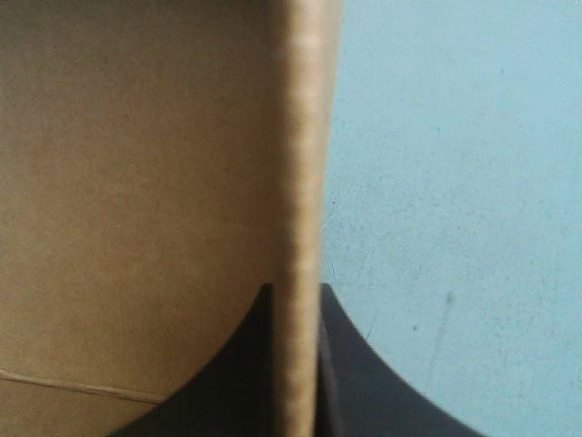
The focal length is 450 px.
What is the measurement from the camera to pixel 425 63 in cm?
40.6

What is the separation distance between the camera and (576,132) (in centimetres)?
39.7

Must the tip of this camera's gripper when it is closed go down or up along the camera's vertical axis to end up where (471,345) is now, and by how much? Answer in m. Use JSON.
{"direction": "down", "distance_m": 0.082}

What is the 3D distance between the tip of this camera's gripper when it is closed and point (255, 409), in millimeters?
56

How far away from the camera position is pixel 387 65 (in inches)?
15.89

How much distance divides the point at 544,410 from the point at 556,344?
5.0cm

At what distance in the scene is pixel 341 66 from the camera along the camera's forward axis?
40.1 centimetres

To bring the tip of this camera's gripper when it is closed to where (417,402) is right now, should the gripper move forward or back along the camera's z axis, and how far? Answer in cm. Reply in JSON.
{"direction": "back", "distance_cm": 5.2}

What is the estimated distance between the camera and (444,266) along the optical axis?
1.199 ft

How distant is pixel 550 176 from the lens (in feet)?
1.274

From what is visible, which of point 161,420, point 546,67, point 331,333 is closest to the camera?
point 161,420

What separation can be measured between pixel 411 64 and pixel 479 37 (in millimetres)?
71

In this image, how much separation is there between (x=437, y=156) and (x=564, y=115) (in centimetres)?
12.1

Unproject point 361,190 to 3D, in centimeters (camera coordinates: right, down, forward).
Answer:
(6.0, -0.6, 37.5)

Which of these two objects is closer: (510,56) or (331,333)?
(331,333)

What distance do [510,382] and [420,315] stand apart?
0.082 meters

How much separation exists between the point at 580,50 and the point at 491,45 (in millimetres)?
83

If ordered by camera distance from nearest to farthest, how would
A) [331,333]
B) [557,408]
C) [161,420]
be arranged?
[161,420] → [331,333] → [557,408]

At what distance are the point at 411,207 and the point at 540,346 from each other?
0.475 ft

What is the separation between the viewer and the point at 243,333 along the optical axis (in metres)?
0.091

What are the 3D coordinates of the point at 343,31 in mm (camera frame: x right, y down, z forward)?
(48, -151, 410)

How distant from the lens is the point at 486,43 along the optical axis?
41.4 centimetres

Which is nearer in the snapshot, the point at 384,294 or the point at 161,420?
the point at 161,420

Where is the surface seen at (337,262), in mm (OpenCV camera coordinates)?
(38, 52, 360)

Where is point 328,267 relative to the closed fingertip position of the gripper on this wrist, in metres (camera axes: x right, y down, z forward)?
(0.030, 0.024, 0.237)

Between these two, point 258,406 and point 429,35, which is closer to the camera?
point 258,406

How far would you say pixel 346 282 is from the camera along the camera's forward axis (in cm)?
35.7
